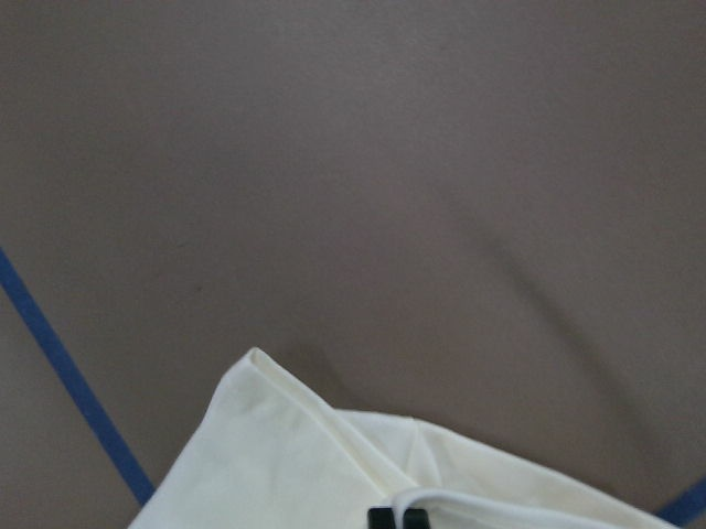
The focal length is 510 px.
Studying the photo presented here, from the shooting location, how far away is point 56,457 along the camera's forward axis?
0.790 ft

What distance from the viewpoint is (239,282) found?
0.766 feet

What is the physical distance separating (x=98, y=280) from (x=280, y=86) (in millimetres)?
127

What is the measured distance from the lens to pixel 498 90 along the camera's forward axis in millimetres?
222

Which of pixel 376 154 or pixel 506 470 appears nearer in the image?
pixel 506 470

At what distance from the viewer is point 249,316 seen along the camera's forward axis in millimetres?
231

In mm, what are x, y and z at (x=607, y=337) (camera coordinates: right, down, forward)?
(103, 30, 207)

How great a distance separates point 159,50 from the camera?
24.8 cm

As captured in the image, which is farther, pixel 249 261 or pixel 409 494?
pixel 249 261

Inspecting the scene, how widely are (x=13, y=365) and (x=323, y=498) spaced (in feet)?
0.54

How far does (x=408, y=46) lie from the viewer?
0.23 m

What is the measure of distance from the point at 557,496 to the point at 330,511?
0.302 ft

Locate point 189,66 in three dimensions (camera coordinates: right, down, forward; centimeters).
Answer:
(-7.9, -9.4, 24.5)

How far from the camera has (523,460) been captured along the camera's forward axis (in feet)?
0.66

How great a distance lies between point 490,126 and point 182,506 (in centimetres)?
21.7

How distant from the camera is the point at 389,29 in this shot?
23.1 centimetres

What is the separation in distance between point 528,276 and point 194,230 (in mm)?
151

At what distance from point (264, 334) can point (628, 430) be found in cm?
15.6

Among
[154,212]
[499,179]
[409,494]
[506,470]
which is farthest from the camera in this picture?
[154,212]

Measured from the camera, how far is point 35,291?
0.25m

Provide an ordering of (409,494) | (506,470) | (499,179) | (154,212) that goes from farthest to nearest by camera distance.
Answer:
1. (154,212)
2. (499,179)
3. (506,470)
4. (409,494)

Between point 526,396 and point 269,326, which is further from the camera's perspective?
point 269,326

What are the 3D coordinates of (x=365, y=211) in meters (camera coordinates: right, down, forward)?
(0.005, -0.023, 0.227)
